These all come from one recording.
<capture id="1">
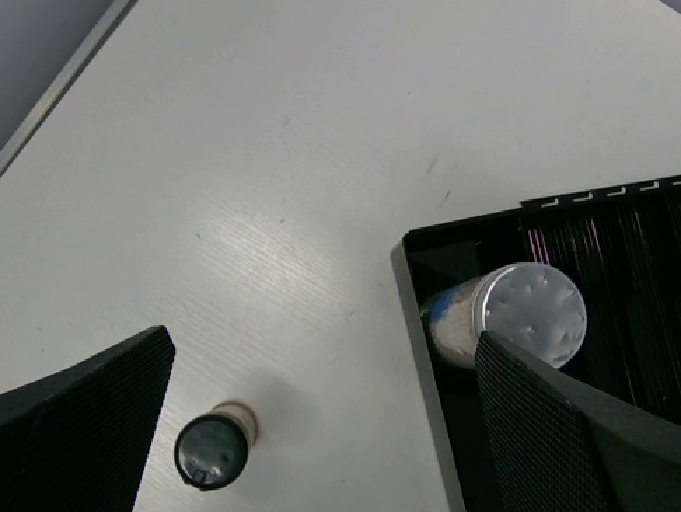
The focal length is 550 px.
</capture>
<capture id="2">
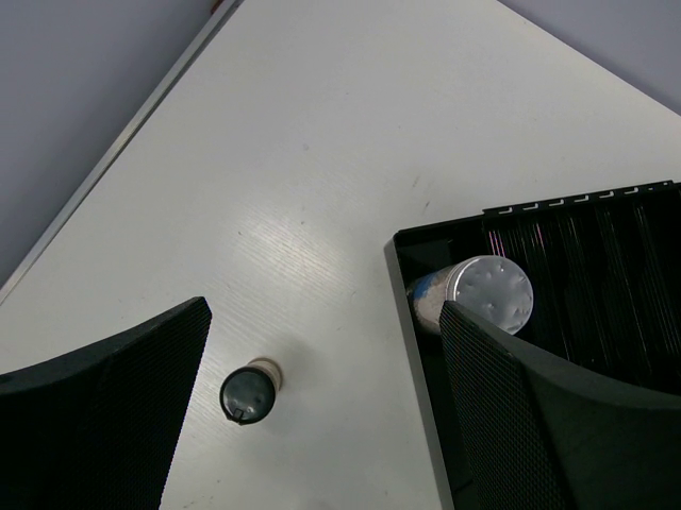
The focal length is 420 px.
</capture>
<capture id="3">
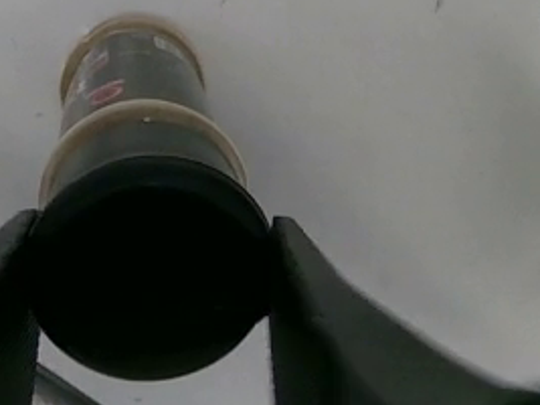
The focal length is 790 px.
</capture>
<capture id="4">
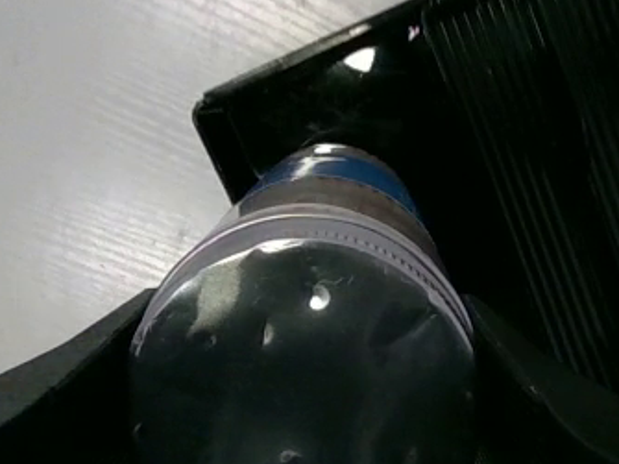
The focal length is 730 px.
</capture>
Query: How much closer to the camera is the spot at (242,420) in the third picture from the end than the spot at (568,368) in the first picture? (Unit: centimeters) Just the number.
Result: 12.0
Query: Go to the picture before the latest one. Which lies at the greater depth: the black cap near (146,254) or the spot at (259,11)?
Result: spot at (259,11)
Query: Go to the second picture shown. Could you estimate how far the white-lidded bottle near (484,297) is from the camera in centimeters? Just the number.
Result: 27.7
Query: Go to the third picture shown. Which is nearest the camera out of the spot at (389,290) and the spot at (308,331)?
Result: spot at (308,331)
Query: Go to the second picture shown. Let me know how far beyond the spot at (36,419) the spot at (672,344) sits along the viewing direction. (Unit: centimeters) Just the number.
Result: 36.2
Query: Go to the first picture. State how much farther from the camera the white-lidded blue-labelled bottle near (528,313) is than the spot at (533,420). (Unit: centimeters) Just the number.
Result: 17.2
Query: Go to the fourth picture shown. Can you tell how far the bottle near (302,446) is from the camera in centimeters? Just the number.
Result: 11.1
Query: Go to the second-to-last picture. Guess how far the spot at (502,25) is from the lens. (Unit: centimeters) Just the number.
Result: 22.8
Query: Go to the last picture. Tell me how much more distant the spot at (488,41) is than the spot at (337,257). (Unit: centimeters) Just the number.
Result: 17.3
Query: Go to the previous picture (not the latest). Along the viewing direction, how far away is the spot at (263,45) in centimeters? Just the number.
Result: 21.7
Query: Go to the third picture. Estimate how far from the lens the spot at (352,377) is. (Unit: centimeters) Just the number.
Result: 7.8
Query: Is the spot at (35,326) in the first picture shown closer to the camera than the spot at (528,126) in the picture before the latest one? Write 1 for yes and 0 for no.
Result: 0
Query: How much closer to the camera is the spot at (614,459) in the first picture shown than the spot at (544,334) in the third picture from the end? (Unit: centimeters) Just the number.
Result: 35.0
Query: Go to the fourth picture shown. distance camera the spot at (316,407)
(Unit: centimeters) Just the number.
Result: 11.0
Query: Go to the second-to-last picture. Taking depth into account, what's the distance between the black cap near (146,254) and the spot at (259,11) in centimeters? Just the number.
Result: 10.9
